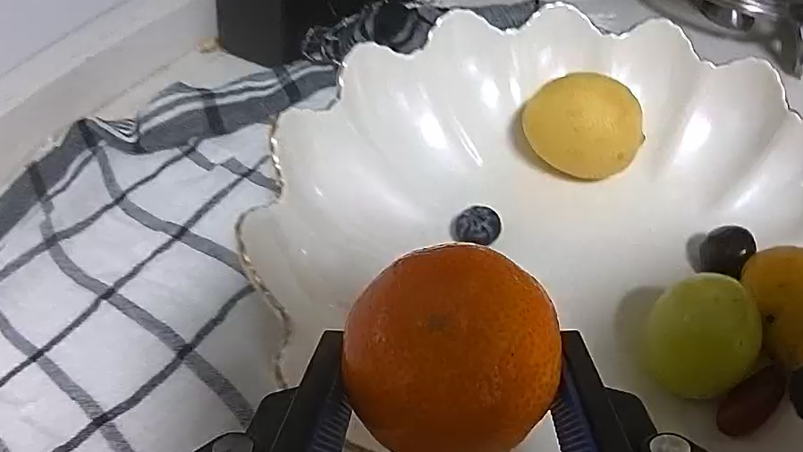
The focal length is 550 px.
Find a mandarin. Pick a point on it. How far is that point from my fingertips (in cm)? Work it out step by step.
Where the fingertips would meet: pixel (448, 347), depth ≈ 13.1 cm
Mandarin: pixel (453, 337), depth ≈ 9.5 cm
Ahead = object depth - fingertip depth = 9.5 - 13.1 = -3.6 cm
Right of the fingertips ≈ 0.1 cm
Down from the fingertips ≈ -1.1 cm
Straight-line distance = √(ahead² + right² + down²) = √((-3.6)² + 0.1² + (-1.1)²) = 3.8 cm
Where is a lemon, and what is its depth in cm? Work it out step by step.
Location: (582, 123)
Opposite edges: (544, 84), (626, 166)
Size in the image = √((626 - 544)² + (166 - 84)²) = 116 px
Real size ≈ 5.8 cm
Distance from the camera = focal length · real size / size in the image = 550 · 5.8 / 116 = 27.5 cm
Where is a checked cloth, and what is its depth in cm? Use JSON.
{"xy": [96, 325], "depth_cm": 22.6}
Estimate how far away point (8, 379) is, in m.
0.199
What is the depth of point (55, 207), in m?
0.274
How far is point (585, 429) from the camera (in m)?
0.087
